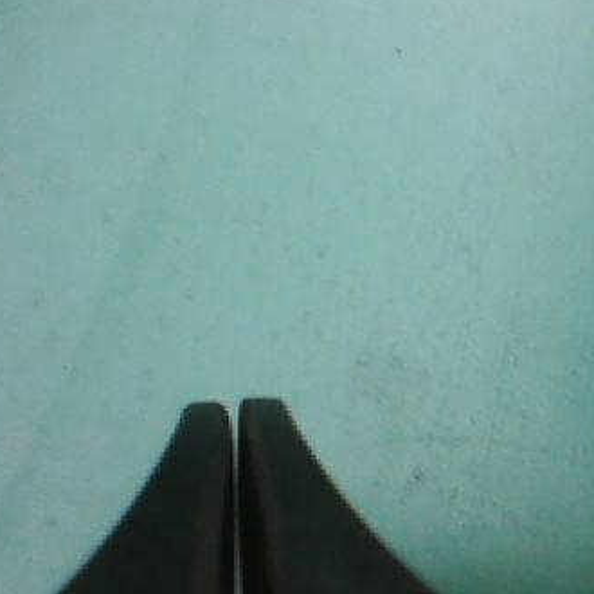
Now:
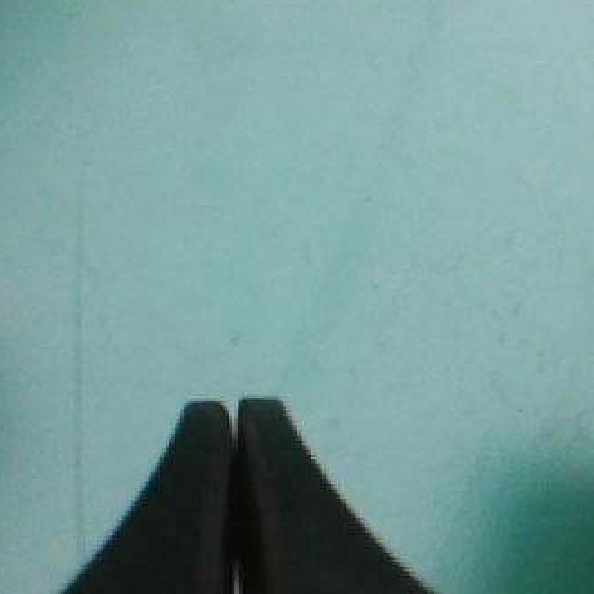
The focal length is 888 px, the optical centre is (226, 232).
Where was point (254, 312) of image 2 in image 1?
[53, 274]
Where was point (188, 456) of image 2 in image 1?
on the gripper
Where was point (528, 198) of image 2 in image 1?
[327, 148]
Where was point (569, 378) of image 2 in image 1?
[380, 312]
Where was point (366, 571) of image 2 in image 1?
on the gripper
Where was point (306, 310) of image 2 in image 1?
[108, 269]
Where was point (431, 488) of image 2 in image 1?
hidden
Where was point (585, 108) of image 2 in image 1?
[378, 60]
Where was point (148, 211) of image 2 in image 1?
out of view
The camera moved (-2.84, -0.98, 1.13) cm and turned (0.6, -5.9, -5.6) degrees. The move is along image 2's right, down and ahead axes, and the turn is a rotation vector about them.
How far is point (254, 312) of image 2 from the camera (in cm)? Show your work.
Match in image 1: (53, 274)
Lens distortion: small
Without the rotation = (53, 274) rotated by (-0.6, 5.9, 5.6) degrees = (143, 270)
Disparity in x = 143 - 254 = -111 px
Pixels from centre = 143 - 226 = -83 px
Depth = (focal length * move right - pixels from centre * move ahead) / disparity = (888 * (-2.84) - (-83) * 1.13) / (-111) = (-2521.92 - (-93.79)) / (-111) = -2428.13 / (-111) = 21.9 cm
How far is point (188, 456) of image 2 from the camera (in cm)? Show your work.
Match in image 1: it moves with the camera, so can't triangulate
Depth: about 9.9 cm
